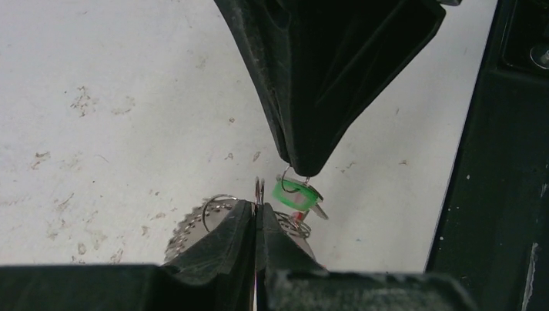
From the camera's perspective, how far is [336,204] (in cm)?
27.1

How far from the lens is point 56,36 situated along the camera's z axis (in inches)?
14.83

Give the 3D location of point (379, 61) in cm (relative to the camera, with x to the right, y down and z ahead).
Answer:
(3.9, -3.5, 12.6)

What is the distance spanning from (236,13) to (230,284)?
3.17 inches

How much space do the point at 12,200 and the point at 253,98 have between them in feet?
0.789

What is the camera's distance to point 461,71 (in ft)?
1.035

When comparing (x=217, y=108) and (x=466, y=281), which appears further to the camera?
(x=217, y=108)

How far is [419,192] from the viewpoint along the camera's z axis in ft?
0.887

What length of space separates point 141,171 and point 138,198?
0.026 meters

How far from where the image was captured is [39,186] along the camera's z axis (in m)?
0.298

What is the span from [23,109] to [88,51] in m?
0.090

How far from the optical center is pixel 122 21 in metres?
0.378

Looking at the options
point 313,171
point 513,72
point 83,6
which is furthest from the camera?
point 83,6

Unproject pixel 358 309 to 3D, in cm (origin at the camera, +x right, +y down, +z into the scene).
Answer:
(0.8, 1.4, 3.0)

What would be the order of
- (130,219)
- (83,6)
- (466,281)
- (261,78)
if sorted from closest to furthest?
(261,78) → (466,281) → (130,219) → (83,6)

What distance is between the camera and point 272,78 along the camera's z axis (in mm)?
117

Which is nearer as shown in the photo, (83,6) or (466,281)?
(466,281)

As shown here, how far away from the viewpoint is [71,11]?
392mm

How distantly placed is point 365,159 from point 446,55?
13.7 cm

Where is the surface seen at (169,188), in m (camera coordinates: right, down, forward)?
(-0.091, 0.029, 0.287)

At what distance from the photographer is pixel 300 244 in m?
0.256

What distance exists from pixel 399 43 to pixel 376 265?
0.180m

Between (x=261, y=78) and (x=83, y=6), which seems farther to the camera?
(x=83, y=6)
